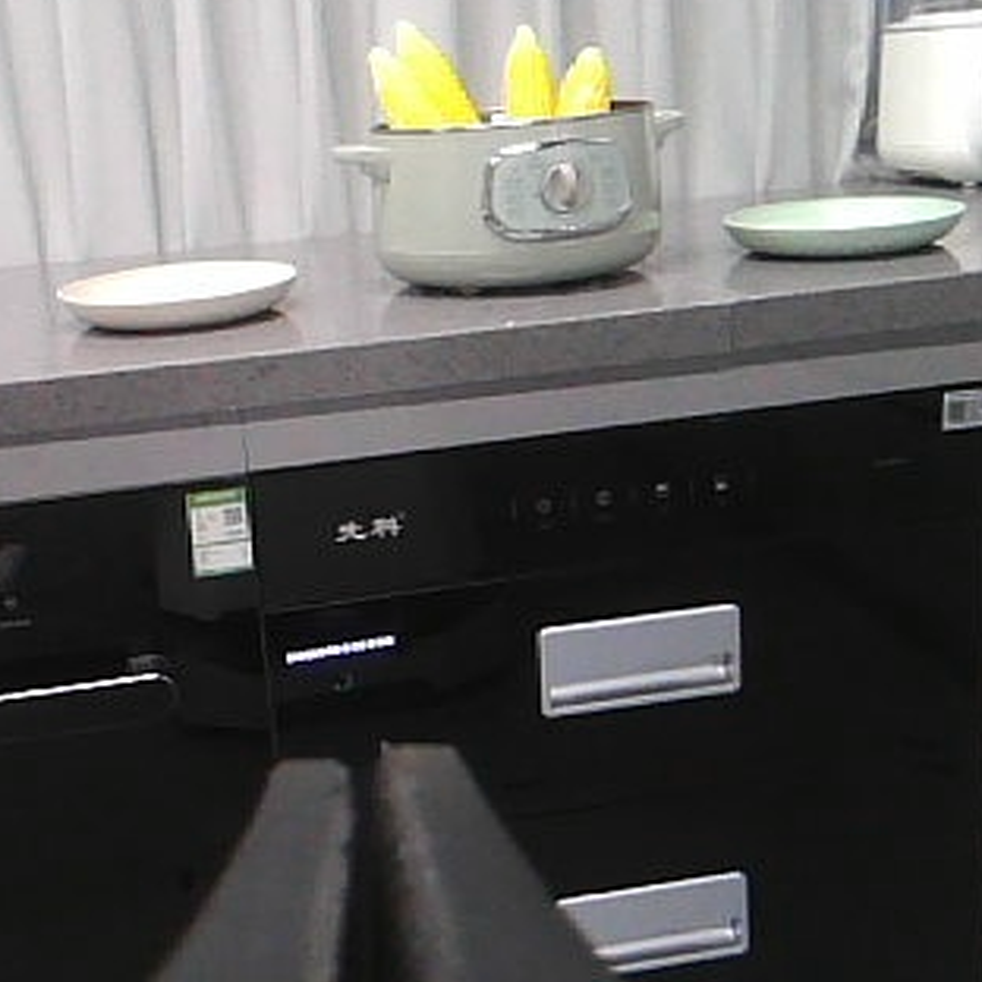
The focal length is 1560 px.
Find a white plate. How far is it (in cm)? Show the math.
Pixel: (143, 303)
Edges: (71, 305), (290, 284)
Size in pixels = √((290 − 71)² + (305 − 284)²) = 220 px
Real size ≈ 17.1 cm
Depth = focal length × real size ÷ size in pixels = 1560 × 17.1 ÷ 220 = 121.3 cm
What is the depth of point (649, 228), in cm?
125.2
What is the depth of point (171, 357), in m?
1.113
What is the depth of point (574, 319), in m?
1.128
